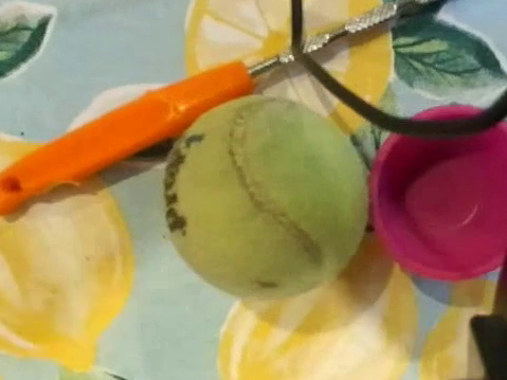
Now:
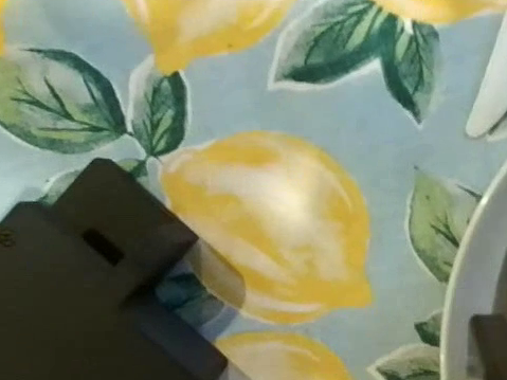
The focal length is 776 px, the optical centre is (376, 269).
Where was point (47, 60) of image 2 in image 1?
out of view
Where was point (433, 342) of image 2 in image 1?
out of view
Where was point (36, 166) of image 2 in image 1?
out of view
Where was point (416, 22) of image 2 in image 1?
out of view
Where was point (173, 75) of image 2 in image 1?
out of view
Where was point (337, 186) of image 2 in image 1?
out of view
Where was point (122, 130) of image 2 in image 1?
out of view
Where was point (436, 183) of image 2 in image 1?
out of view
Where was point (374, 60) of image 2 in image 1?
out of view
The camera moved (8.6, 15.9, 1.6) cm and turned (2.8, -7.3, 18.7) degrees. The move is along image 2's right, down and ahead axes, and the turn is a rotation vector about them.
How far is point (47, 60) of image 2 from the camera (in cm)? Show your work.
In image 1: out of view, so can't triangulate
Depth by eye ≈ 28.5 cm
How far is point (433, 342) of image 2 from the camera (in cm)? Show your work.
In image 1: out of view, so can't triangulate
Depth by eye ≈ 29.2 cm
